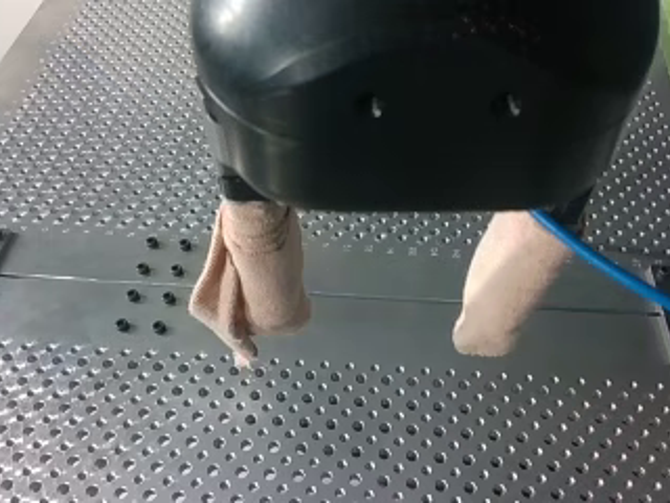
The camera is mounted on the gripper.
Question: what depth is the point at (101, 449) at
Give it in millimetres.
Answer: 459

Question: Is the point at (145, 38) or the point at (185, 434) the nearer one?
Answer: point at (185, 434)

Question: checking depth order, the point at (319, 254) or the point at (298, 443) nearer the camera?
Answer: point at (298, 443)

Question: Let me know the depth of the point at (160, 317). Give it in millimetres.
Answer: 533

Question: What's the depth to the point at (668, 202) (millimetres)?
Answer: 613

